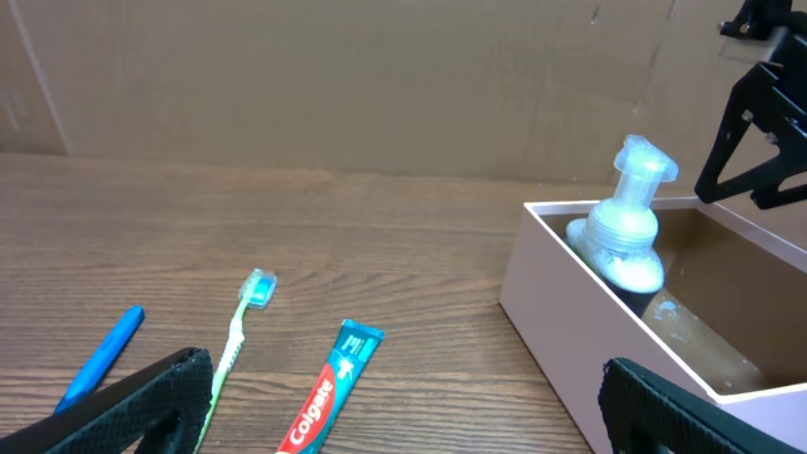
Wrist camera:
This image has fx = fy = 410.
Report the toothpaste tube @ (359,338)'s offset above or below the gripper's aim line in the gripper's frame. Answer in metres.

The gripper's vertical error to the toothpaste tube @ (359,338), expressed in its own frame, is 0.142 m down.

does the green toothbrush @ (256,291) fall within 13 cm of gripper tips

no

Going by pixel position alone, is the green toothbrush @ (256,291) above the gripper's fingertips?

Yes.

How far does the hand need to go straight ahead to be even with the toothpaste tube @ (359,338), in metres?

Roughly 0.175 m ahead of the tips.

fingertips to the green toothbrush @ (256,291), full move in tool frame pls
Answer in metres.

Shift 0.128 m left, 0.132 m down and 0.221 m forward.

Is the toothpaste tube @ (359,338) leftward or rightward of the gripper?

The toothpaste tube @ (359,338)? left.

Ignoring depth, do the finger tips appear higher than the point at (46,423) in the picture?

Yes.

